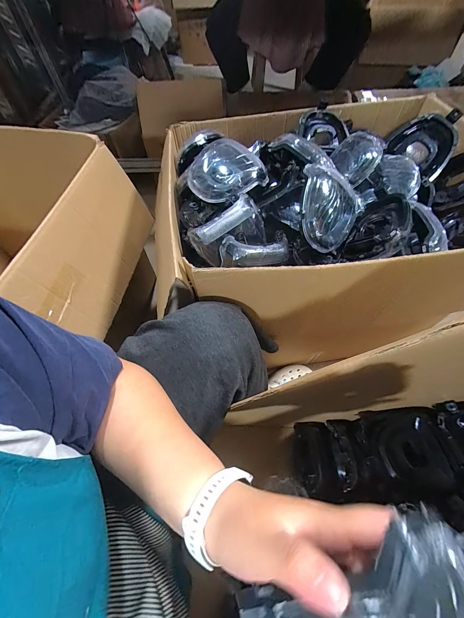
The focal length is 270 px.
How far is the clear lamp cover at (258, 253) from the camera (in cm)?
46.8
